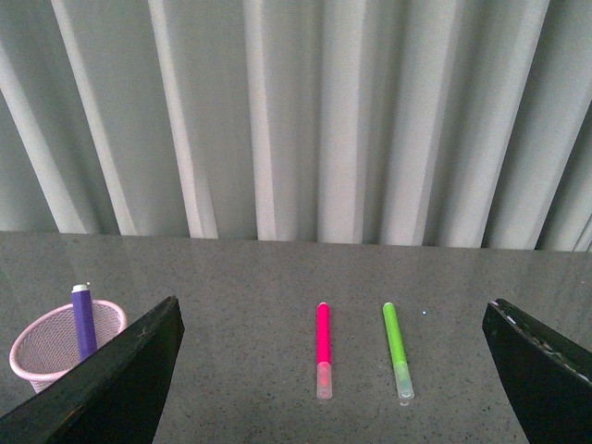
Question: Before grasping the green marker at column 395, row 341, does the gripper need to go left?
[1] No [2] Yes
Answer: [1]

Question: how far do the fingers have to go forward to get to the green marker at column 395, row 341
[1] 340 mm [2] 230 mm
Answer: [2]

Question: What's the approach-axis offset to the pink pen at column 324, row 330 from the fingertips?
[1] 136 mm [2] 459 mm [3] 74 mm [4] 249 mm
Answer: [4]

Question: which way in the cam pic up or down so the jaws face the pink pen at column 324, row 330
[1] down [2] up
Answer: [1]

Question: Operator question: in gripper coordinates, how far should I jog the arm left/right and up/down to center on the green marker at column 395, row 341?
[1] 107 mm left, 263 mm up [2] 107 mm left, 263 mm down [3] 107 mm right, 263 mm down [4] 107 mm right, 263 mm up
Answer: [3]

